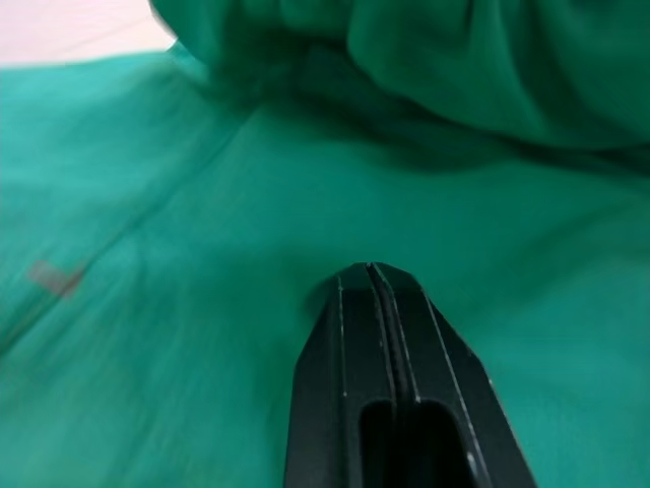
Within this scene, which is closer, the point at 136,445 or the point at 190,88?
the point at 136,445

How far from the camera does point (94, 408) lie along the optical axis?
0.253 ft

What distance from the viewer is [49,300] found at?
8.8 centimetres

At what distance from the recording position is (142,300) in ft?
0.30

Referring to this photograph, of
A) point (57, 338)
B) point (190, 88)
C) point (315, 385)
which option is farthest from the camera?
point (190, 88)

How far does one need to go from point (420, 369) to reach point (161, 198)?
8.3 centimetres

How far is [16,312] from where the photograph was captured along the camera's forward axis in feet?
0.28

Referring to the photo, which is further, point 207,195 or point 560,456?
point 207,195

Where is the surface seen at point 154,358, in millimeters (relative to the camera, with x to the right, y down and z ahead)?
(-36, 24, 83)

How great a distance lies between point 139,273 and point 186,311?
0.050 feet

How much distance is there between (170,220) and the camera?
4.17 inches

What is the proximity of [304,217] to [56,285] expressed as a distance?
60 mm

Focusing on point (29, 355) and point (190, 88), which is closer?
point (29, 355)

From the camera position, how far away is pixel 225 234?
0.10 m

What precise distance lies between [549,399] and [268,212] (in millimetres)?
78

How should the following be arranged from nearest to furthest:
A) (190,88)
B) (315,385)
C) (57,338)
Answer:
(315,385)
(57,338)
(190,88)

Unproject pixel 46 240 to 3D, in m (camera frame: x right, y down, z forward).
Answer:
(-0.069, -0.001, 0.098)

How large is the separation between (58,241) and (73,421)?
45mm

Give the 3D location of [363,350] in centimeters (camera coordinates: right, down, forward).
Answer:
(0.6, 1.7, 6.4)

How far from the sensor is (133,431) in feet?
0.25

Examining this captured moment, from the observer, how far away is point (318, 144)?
0.12m

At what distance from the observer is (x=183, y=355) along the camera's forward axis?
0.08 meters
